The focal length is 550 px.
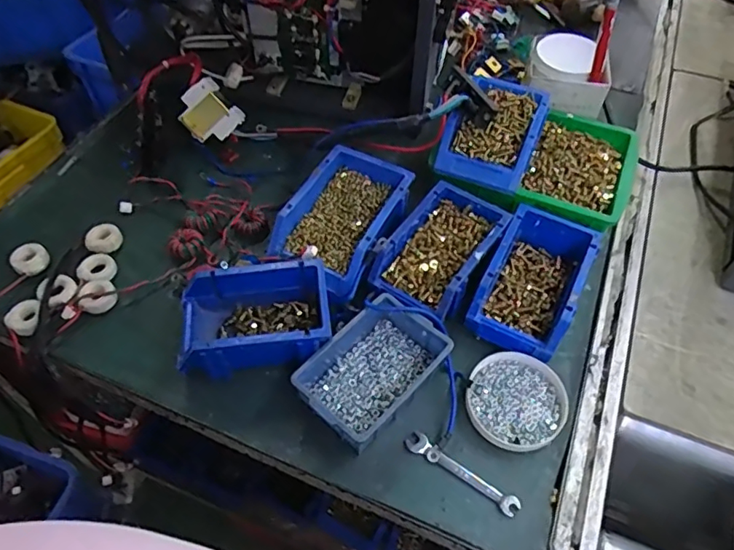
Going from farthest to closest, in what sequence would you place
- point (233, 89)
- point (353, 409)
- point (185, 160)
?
1. point (233, 89)
2. point (185, 160)
3. point (353, 409)

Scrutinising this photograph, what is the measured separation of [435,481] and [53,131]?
5.416 ft

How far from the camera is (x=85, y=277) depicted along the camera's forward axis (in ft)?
2.19

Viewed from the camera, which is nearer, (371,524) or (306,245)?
(306,245)

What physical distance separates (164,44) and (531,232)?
82.8 centimetres

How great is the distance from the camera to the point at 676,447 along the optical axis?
0.60 meters

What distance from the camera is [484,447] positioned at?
0.56m

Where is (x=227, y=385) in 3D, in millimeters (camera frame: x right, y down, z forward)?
(-153, 121, 603)

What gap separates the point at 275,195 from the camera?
796 millimetres

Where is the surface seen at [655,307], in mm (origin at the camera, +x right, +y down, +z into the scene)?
(361, 41, 686)

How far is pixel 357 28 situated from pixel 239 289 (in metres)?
0.44

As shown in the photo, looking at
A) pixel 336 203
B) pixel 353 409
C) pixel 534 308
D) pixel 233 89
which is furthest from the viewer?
pixel 233 89

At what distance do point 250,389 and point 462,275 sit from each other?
0.27 meters

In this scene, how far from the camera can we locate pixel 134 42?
40.47 inches

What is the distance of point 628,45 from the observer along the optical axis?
3.342 feet

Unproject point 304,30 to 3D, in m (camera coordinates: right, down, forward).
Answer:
(-0.092, -0.361, 0.807)

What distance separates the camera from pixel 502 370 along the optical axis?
60.1 cm

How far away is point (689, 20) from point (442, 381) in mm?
964

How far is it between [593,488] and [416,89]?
0.55 meters

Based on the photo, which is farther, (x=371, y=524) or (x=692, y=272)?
(x=371, y=524)

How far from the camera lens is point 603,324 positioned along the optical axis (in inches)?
26.47

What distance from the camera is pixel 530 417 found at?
22.60 inches

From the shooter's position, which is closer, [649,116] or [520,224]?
[520,224]
